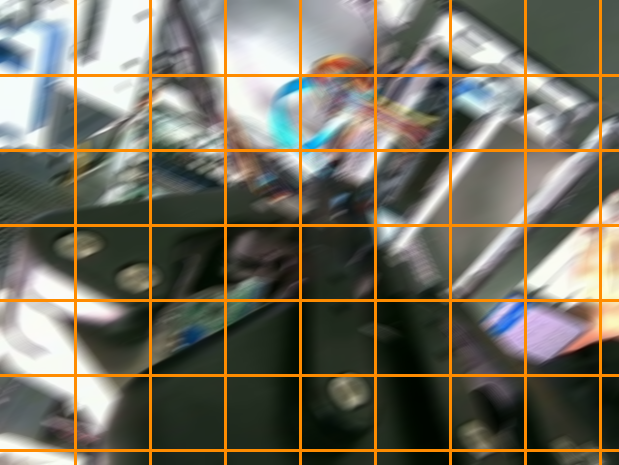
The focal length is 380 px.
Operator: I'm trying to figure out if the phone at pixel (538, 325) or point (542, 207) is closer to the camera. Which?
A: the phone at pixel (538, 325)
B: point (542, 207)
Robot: B
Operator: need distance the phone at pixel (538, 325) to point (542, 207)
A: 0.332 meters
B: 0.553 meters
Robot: A
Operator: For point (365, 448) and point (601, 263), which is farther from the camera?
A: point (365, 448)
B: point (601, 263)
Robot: B
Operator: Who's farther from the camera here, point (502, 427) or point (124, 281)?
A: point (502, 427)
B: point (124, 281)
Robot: A
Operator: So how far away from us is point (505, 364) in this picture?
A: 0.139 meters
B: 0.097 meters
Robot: B
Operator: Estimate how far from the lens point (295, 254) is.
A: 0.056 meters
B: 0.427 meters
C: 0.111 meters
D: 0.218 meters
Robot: C
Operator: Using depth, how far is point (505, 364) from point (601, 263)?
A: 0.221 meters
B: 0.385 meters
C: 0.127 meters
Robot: B
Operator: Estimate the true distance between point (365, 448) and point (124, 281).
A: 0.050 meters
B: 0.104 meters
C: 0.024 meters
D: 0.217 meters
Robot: A
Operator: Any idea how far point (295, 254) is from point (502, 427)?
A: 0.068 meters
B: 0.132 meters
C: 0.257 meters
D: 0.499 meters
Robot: A
